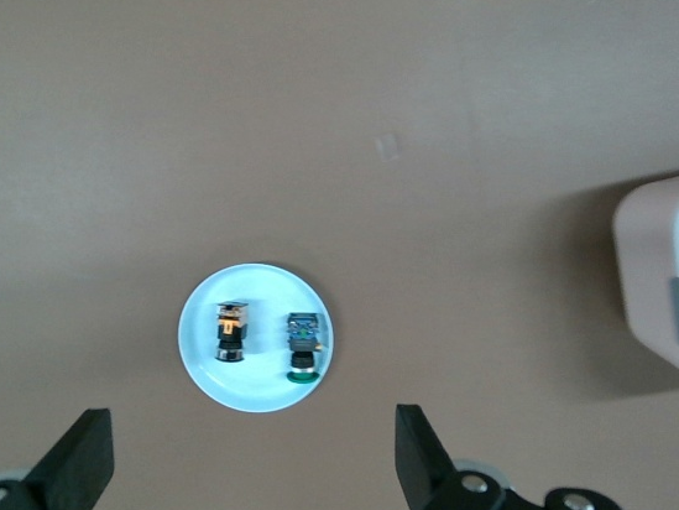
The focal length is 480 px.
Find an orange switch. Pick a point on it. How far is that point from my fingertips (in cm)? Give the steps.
Where the fingertips would meet: at (257, 415), depth: about 16.4 cm
Orange switch: at (233, 331), depth: about 55.5 cm
Ahead = object depth - fingertip depth = 55.5 - 16.4 = 39.1 cm
Right of the fingertips: about -5.2 cm
Down from the fingertips: about 5.0 cm
Straight-line distance = sqrt(ahead^2 + right^2 + down^2) = sqrt(39.1^2 + (-5.2)^2 + 5.0^2) = 39.8 cm
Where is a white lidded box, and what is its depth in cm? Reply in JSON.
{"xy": [649, 281], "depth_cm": 46.4}
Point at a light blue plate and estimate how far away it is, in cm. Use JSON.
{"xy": [259, 393], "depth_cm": 59.3}
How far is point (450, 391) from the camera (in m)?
0.582
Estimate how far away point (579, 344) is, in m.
0.563
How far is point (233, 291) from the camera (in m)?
0.584
